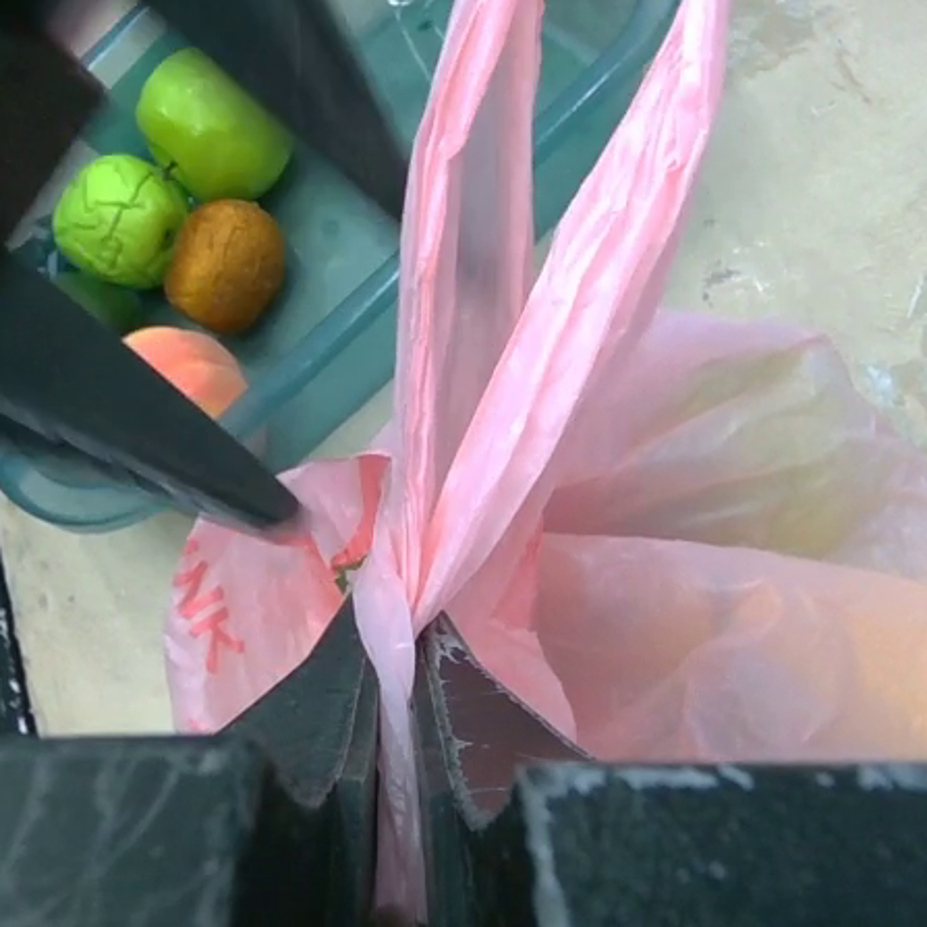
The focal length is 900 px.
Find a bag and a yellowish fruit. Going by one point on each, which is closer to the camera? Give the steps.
Bag: at (635, 488), depth: about 27.2 cm
Yellowish fruit: at (227, 264), depth: about 42.6 cm
Compare the depths: 27.2 < 42.6
Closer: bag
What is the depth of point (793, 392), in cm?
28.0
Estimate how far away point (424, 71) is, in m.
0.483
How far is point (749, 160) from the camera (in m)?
0.394
